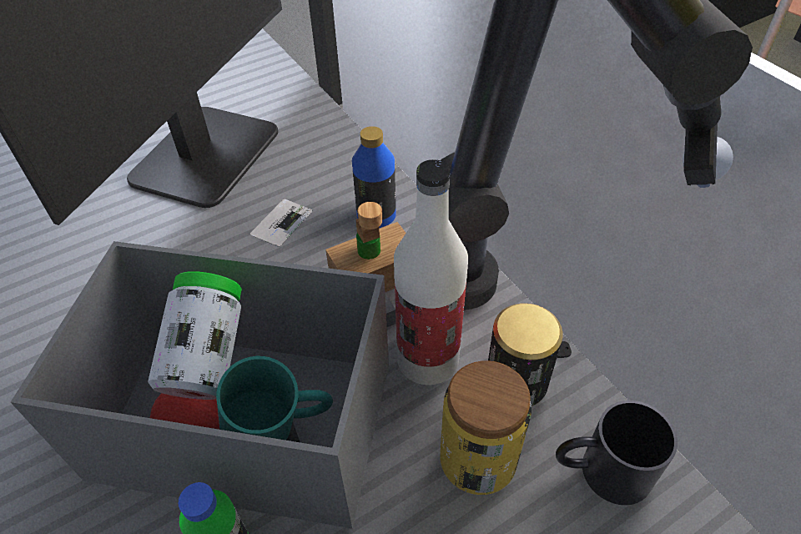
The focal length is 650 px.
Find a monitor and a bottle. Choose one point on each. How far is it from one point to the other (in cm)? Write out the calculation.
Monitor: at (123, 92), depth ≈ 85.0 cm
Bottle: at (430, 283), depth ≈ 63.9 cm
Difference across the image ≈ 46.1 cm
Depth difference = 85.0 - 63.9 = 21.1 cm
Straight-line distance = √(difference across the image² + depth difference²) = √(46.1² + 21.1²) = 50.7 cm
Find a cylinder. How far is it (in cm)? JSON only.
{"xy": [370, 215], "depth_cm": 79.4}
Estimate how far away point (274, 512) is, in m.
0.68
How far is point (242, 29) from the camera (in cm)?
106.3
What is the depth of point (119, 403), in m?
0.75
